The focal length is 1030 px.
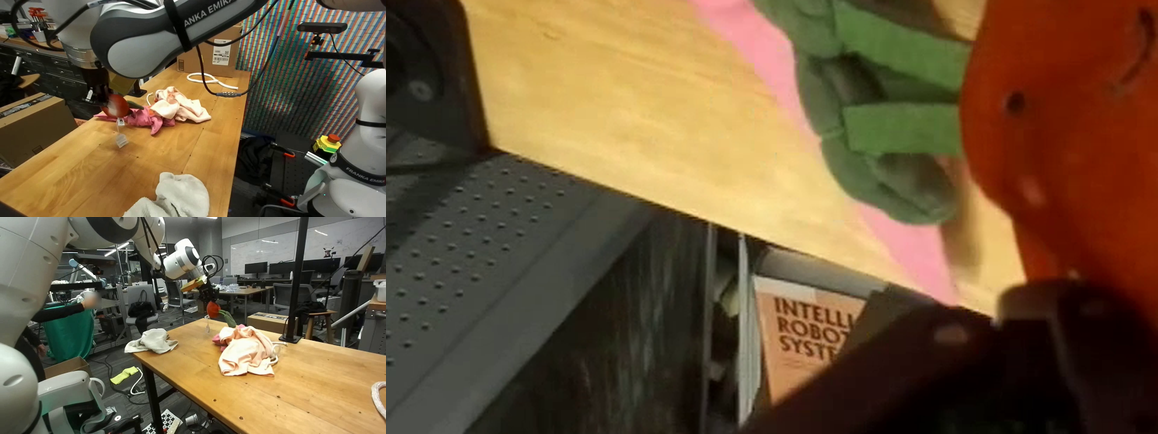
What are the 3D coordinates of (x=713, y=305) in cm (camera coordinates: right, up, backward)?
(-9.5, -15.1, -184.4)

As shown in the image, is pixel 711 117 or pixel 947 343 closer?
pixel 947 343

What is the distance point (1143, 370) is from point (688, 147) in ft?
1.097

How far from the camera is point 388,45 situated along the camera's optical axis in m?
0.451

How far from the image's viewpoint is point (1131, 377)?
103 mm

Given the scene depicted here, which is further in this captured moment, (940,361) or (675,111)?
(675,111)

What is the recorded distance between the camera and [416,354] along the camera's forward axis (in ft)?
3.813

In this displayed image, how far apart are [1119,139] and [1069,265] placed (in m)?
0.018

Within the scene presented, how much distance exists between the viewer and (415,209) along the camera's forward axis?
1.305 m

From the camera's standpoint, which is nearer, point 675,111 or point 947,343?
point 947,343

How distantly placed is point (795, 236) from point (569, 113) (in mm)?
108

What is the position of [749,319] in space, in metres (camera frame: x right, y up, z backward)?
(-0.032, -0.171, -1.784)

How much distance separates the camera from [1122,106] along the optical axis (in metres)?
0.120

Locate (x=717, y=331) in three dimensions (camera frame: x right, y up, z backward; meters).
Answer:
(-0.091, -0.202, -1.913)

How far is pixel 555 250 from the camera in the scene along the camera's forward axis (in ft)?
4.258

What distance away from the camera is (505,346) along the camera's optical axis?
1186 millimetres

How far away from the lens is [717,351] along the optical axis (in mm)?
1971

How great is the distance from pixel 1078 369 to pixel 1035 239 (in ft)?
0.099

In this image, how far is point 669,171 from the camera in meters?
0.442

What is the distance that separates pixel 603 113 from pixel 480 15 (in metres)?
0.061

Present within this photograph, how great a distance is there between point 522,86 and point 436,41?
0.119 feet
